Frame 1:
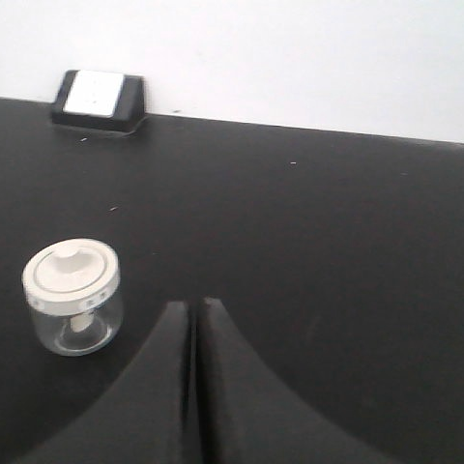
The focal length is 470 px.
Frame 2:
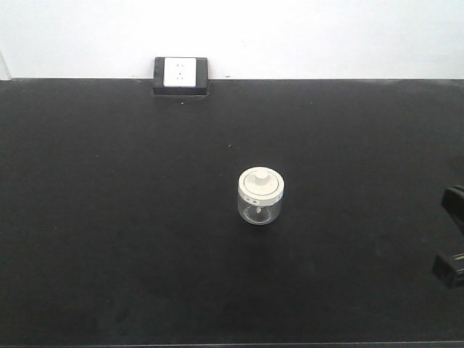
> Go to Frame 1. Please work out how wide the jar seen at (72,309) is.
roughly 0.075 meters
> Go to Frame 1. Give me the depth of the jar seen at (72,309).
Roughly 0.385 meters.
